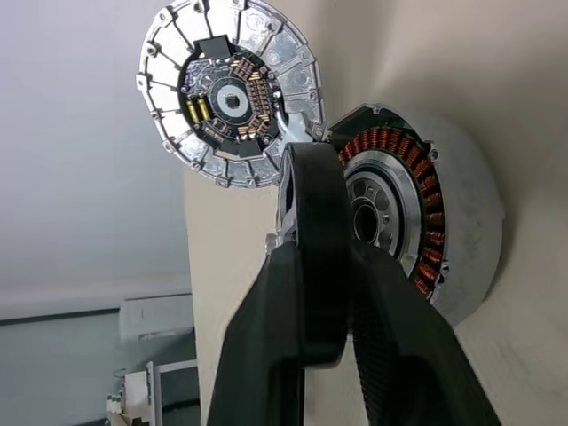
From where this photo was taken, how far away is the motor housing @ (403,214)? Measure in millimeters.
About 122mm.
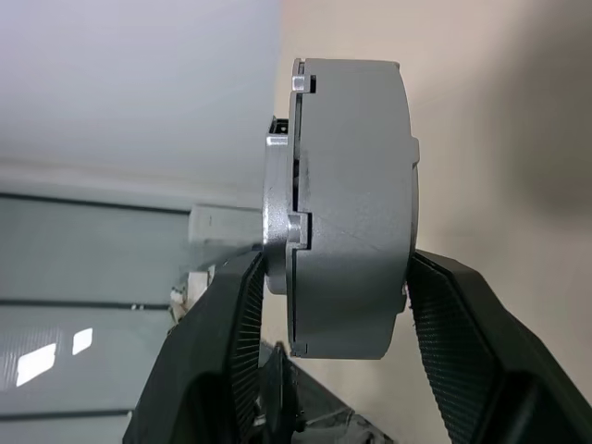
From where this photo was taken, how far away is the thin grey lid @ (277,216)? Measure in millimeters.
About 93mm.
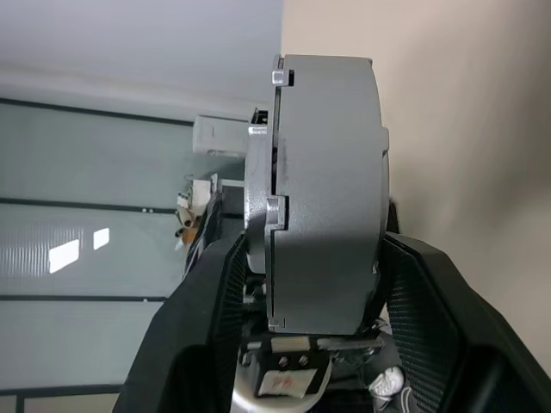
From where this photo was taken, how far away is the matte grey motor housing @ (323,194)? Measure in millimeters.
About 86mm.
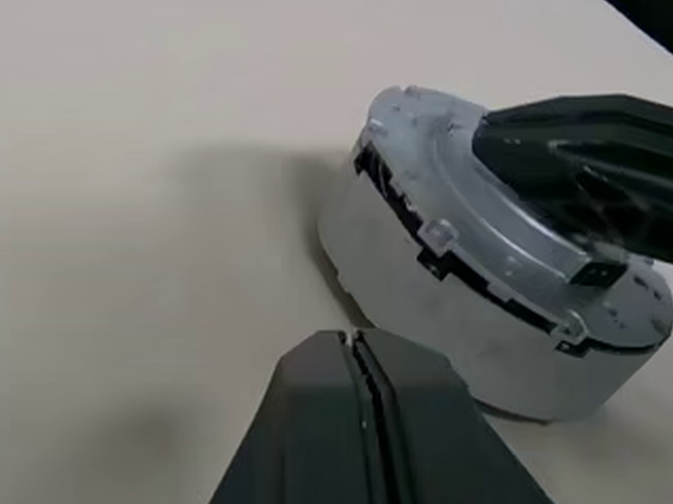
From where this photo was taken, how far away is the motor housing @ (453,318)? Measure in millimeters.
About 193mm.
